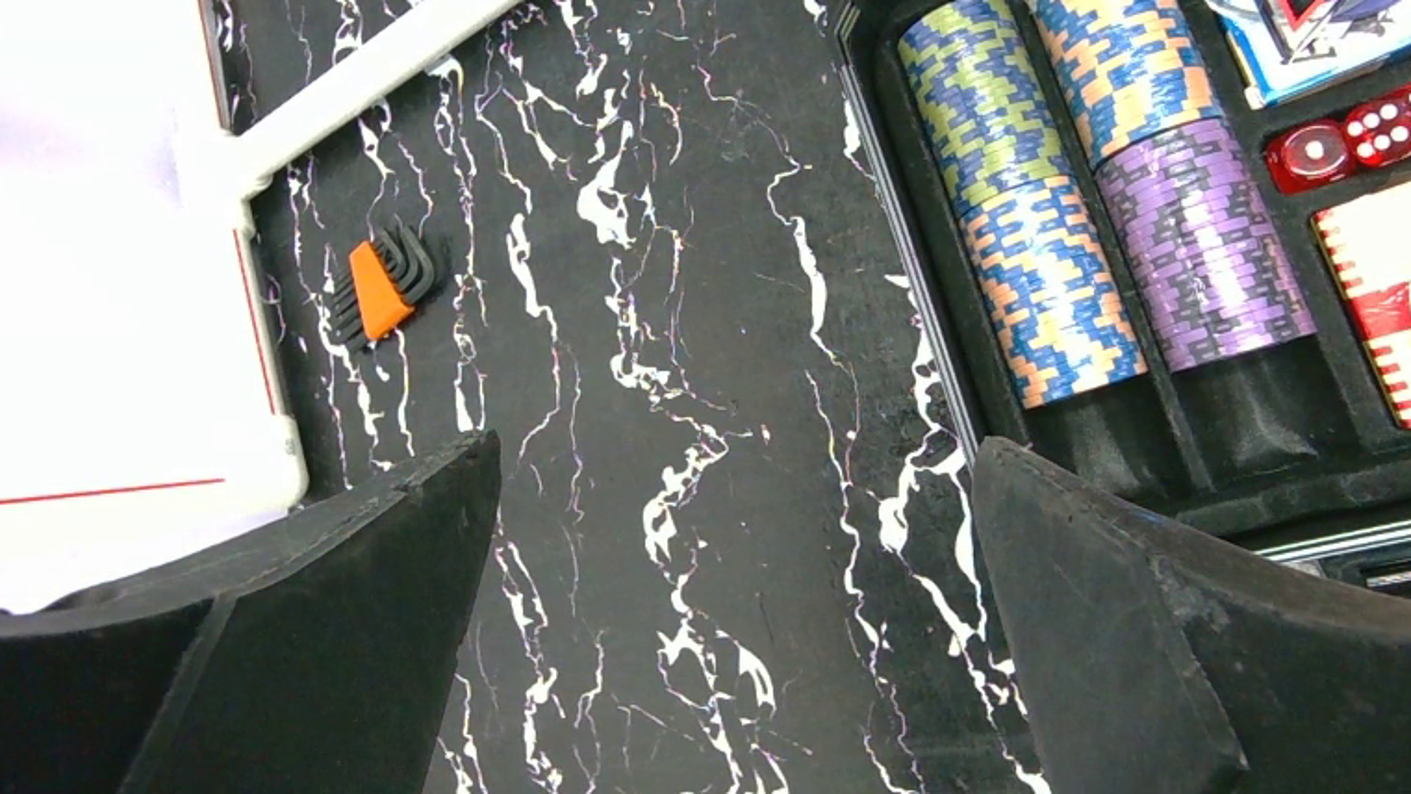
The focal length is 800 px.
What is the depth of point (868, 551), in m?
0.314
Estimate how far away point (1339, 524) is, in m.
0.211
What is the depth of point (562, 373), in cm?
38.2
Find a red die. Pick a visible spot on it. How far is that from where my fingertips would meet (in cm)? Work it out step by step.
Where the fingertips would meet: at (732, 452), depth ≈ 14.9 cm
Red die: at (1308, 158), depth ≈ 23.5 cm
Ahead = object depth - fingertip depth = 23.5 - 14.9 = 8.6 cm
Right of the fingertips ≈ 16.9 cm
Down from the fingertips ≈ -7.6 cm
Straight-line distance = √(ahead² + right² + down²) = √(8.6² + 16.9² + (-7.6)²) = 20.4 cm
